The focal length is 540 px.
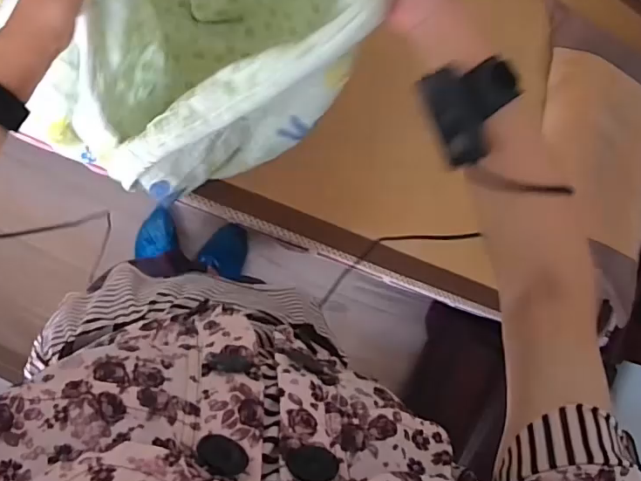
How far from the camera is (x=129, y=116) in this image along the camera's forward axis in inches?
27.34

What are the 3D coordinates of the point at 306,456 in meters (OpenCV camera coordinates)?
(-0.002, 0.107, 0.254)

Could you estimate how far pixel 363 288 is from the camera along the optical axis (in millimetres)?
1574

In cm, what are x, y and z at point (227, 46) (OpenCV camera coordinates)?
(-16.2, -34.5, 90.7)

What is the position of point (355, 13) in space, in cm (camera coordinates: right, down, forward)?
(3.3, -17.5, 39.8)

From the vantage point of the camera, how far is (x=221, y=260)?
1.393m

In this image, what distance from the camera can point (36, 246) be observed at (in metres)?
1.298

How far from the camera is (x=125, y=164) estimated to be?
0.720 meters

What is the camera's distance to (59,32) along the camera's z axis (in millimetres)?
321

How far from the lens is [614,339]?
123.5 cm

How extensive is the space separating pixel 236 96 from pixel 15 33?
0.991ft

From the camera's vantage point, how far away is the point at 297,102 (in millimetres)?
631

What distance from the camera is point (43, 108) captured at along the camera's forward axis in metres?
0.693
